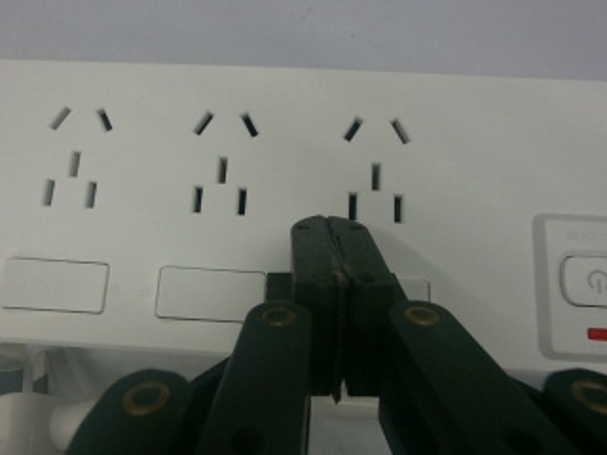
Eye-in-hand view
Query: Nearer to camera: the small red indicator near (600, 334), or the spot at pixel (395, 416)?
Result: The spot at pixel (395, 416).
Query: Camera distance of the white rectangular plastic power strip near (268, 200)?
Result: 11.7 centimetres from the camera.
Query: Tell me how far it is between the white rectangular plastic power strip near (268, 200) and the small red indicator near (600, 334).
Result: Estimated: 9.4 centimetres.
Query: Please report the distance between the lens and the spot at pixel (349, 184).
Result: It's about 11.8 centimetres away.
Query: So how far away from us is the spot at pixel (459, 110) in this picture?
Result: It's 12.2 centimetres away.
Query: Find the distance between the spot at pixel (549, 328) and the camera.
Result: That's 10.9 centimetres.
